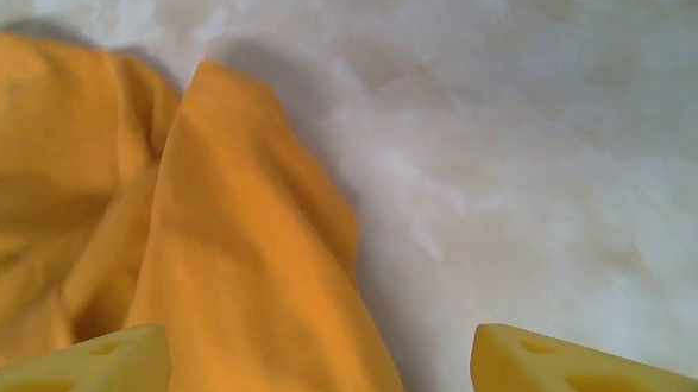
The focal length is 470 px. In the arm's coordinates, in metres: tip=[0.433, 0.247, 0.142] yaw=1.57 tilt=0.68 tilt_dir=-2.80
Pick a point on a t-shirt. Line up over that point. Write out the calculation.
T-shirt: at (234, 285)
Where the gripper would land: (395, 295)
Offset right in the picture ~ -0.058 m
Offset up in the picture ~ 0.008 m
Picture right, in the arm's axes = (cos(yaw), sin(yaw)) = (cos(1.57), sin(1.57)) = (0.001, 1.000)
Picture up, in the arm's axes = (-sin(yaw), cos(yaw)) = (-1.000, 0.001)
Move = offset right * picture right + offset up * picture up = -0.058 * (0.001, 1.000) + 0.008 * (-1.000, 0.001) = (-0.008, -0.058) m
New position = tip + move = (0.433, 0.247) + (-0.008, -0.058) = (0.425, 0.189) m
Distance to move = sqrt((-0.008)**2 + (-0.058)**2) = 0.059 m
Already lined up (within 0.02 m)? 0.059 >= 0.02, so no
